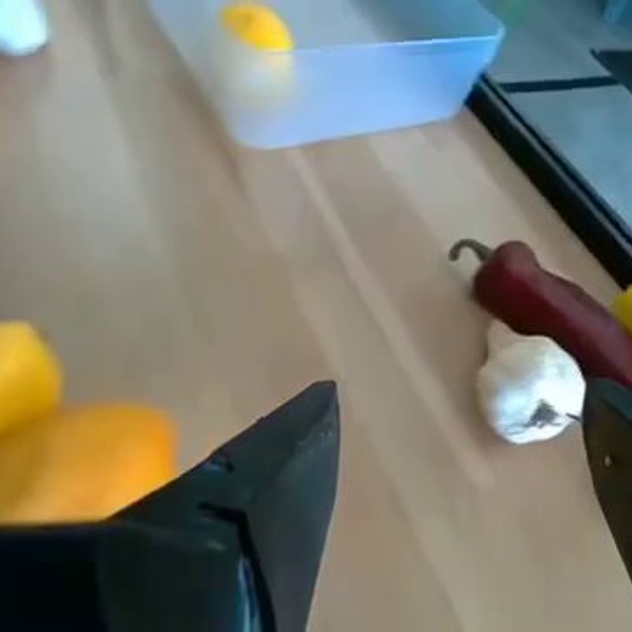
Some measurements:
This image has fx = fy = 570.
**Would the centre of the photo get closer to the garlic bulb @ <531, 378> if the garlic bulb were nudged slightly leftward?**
Yes

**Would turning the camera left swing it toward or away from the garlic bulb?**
Away from

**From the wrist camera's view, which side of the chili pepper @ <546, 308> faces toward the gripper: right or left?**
Left

